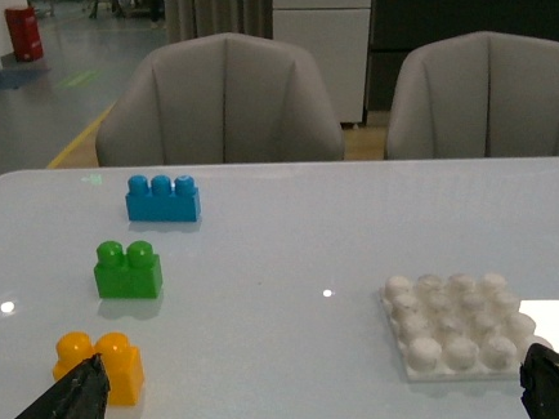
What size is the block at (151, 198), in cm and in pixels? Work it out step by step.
Physical size: about 10.1 cm
Edges: (126, 198), (198, 198)
Size in the image = 198 - 126 = 72 px
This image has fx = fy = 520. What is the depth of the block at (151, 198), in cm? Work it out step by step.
Distance = focal length * physical size / size in the image = 520 * 10.1 / 72 = 72.9 cm
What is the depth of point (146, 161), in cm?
104.3
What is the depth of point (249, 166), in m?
0.900
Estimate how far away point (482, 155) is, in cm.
104.5
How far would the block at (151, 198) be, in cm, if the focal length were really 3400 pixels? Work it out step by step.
Distance = focal length * physical size / size in the image = 3400 * 10.1 / 72 = 476.9 cm
